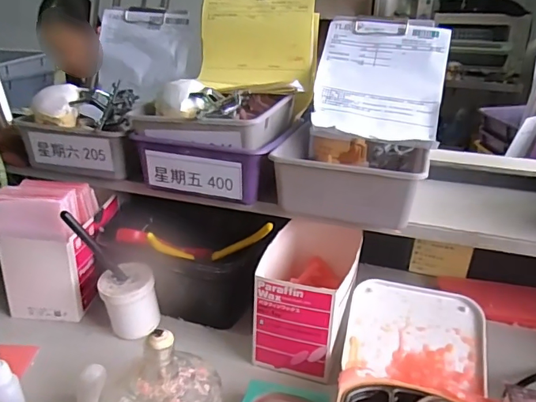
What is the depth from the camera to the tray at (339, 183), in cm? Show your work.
Opposite edges: (268, 157), (416, 191)
Real size across the line of sight ≈ 17.0 cm
Size in the image = √((416 - 268)² + (191 - 157)²) = 152 px
Focal length ≈ 460 px
Distance from the camera = focal length · real size / size in the image = 460 · 17.0 / 152 = 51.4 cm
